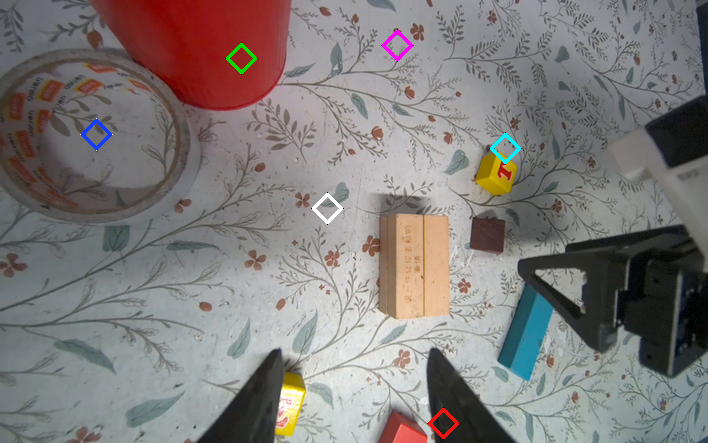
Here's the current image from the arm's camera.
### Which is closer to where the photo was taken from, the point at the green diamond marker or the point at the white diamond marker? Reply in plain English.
Of the point at the white diamond marker and the point at the green diamond marker, the one nearer the lens is the point at the green diamond marker.

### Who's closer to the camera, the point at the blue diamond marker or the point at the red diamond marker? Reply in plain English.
Of the point at the blue diamond marker and the point at the red diamond marker, the lower depth value goes to the point at the red diamond marker.

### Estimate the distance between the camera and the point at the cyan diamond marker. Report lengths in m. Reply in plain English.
From the look of it, the point at the cyan diamond marker is 0.274 m from the camera.

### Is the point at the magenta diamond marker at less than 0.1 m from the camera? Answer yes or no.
no

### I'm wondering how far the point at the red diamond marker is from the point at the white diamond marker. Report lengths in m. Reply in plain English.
From the point at the white diamond marker to the point at the red diamond marker it is 0.151 m.

